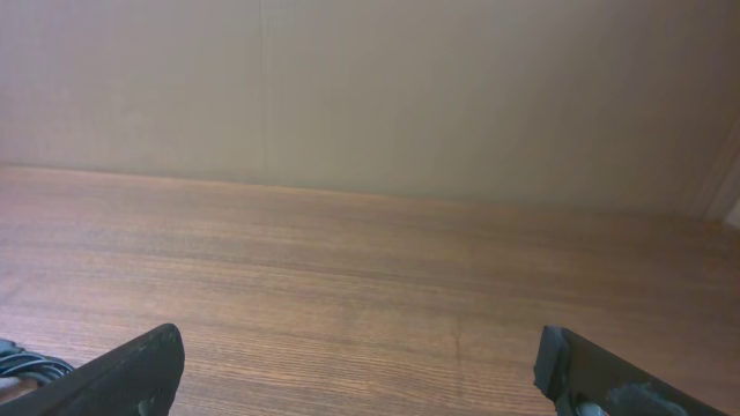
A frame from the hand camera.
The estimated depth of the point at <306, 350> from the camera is 327 millimeters.
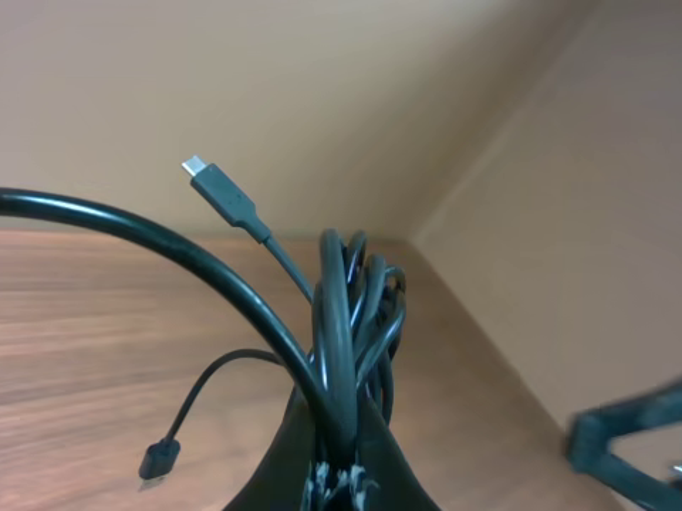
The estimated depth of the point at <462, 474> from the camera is 615 millimeters.
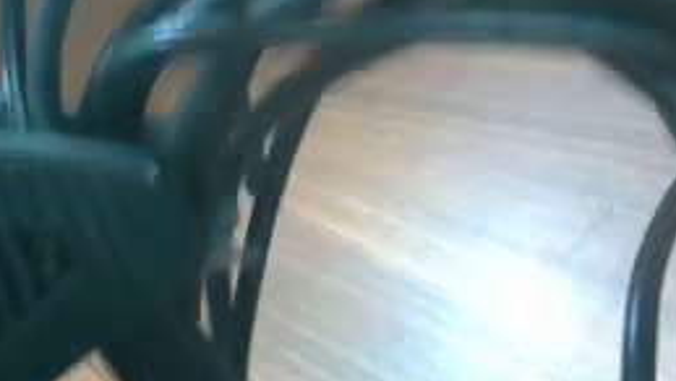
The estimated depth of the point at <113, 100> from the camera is 96 millimeters.
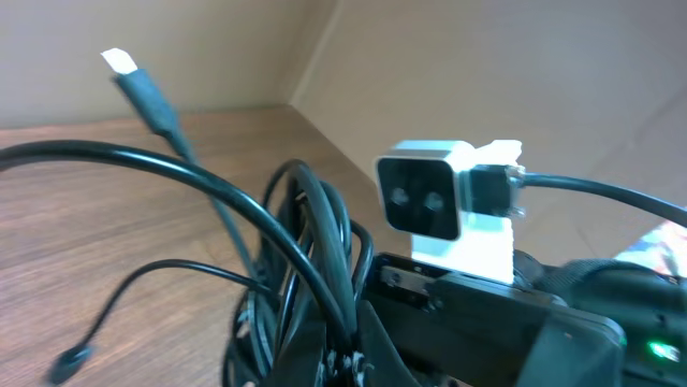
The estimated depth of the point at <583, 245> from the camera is 666 millimeters.
